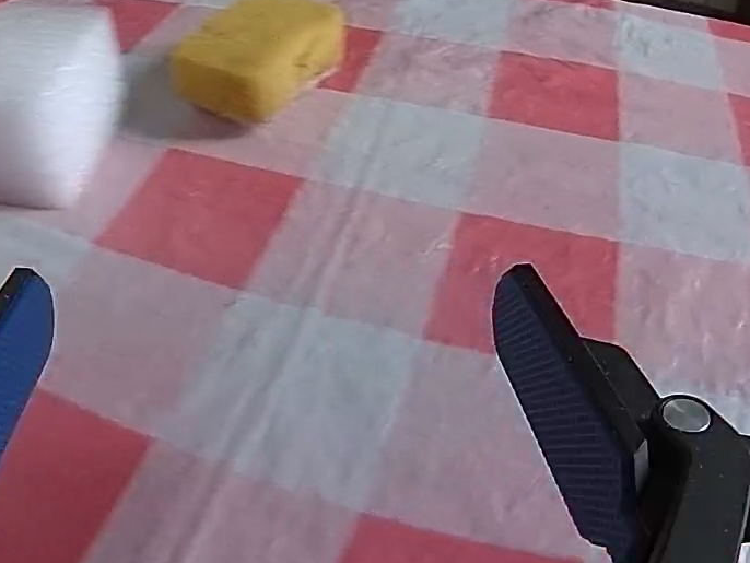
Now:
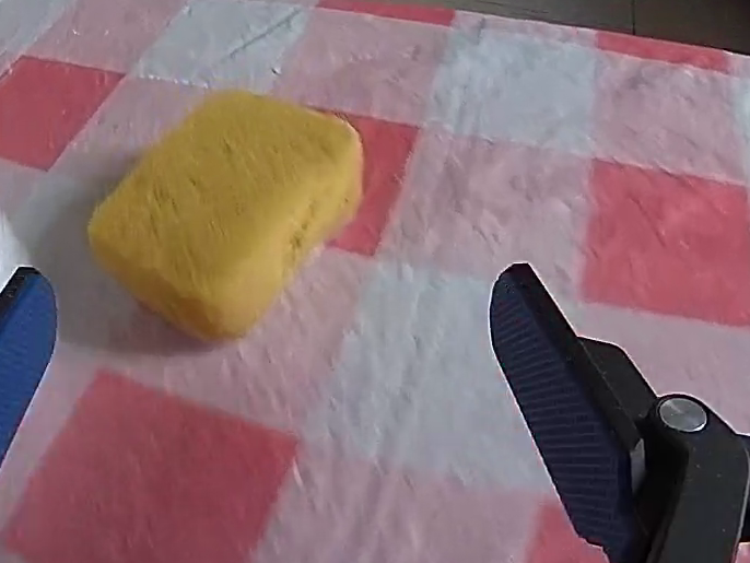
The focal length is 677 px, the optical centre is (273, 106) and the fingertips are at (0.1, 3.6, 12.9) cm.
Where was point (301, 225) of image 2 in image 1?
[304, 54]
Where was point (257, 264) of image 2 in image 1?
[274, 75]
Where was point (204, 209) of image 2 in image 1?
[245, 38]
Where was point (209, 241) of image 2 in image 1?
[249, 54]
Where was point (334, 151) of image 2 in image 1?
[327, 15]
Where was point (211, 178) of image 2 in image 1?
[249, 27]
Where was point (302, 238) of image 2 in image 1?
[305, 63]
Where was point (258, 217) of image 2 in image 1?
[277, 44]
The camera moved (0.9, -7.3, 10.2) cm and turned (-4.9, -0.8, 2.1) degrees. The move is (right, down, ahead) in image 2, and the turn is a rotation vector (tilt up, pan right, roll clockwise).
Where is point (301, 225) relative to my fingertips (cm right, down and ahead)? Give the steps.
In image 1: (304, 54)
Lens distortion: small
Without the rotation = (304, 54) rotated by (4.9, 0.8, -2.1) degrees = (311, -6)
Parallax in y = -6 − 225 = -231 px
Pixels from centre = -6 − 106 = -112 px
Depth = (focal length × move down − pixels from centre × move ahead) ÷ parallax = (677 × (-7.3) − (-112) × 10.2) ÷ (-231) = (-4942.1 − (-1142.4)) ÷ (-231) = -3799.7 ÷ (-231) = 16.4 cm
Right of the camera = (x − centre x) × depth ÷ focal length = (301 − 273) × 16.4 ÷ 677 = 0.7 cm
Down from the camera = (y − centre y) × depth ÷ focal length = (225 − 106) × 16.4 ÷ 677 = 2.9 cm
From the fingertips = (right, down, depth) − fingertips = (0.7, 2.9, 16.4) − (0.1, 3.6, 12.9) = (0.6, -0.7, 3.5) cm
Would the fingertips close on that exact spot? no
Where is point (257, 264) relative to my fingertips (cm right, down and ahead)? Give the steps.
In image 1: (274, 75)
Lens distortion: small
Without the rotation = (274, 75) rotated by (4.9, 0.8, -2.1) degrees = (281, 16)
Parallax in y = 16 − 264 = -248 px
Pixels from centre = 16 − 106 = -90 px
Depth = (focal length × move down − pixels from centre × move ahead) ÷ parallax = (677 × (-7.3) − (-90) × 10.2) ÷ (-248) = (-4942.1 − (-918)) ÷ (-248) = -4024.1 ÷ (-248) = 16.2 cm
Right of the camera = (x − centre x) × depth ÷ focal length = (257 − 273) × 16.2 ÷ 677 = -0.4 cm
Down from the camera = (y − centre y) × depth ÷ focal length = (264 − 106) × 16.2 ÷ 677 = 3.8 cm
From the fingertips = (right, down, depth) − fingertips = (-0.4, 3.8, 16.2) − (0.1, 3.6, 12.9) = (-0.5, 0.2, 3.3) cm
Would the fingertips close on that exact spot? no
